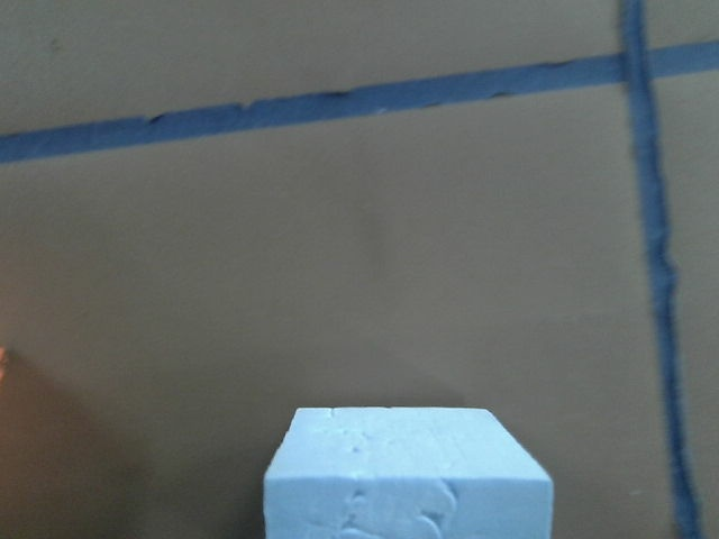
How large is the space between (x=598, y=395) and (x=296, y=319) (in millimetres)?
103

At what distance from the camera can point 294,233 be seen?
17.1cm

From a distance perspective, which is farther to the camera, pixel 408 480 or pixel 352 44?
pixel 352 44

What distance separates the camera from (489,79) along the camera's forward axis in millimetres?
174

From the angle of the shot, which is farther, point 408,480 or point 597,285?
point 597,285

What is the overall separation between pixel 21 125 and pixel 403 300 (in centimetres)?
14.1

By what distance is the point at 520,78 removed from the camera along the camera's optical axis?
0.17 meters

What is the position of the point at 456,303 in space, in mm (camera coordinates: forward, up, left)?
(171, -11, -32)

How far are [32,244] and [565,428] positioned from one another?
7.38 inches

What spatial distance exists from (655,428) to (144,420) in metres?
0.17

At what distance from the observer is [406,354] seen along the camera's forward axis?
171 millimetres

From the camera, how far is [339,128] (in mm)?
173

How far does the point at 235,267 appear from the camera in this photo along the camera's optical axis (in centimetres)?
17.2

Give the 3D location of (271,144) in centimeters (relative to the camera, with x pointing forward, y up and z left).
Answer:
(17.3, 4.2, 2.9)

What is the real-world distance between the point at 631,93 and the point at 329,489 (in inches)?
6.21

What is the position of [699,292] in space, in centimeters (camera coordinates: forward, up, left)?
(17.0, -0.7, -11.1)

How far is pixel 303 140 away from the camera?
0.568 feet

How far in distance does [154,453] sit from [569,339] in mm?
142

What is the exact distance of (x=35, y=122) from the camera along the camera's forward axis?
0.17 metres

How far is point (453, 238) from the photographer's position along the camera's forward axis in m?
0.17

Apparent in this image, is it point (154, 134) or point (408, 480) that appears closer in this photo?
point (408, 480)
